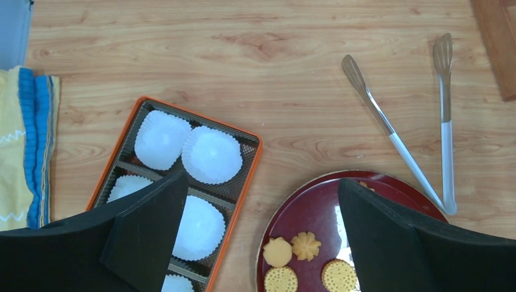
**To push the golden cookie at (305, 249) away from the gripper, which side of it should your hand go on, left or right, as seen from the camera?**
left

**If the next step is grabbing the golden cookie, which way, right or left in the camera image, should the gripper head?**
right

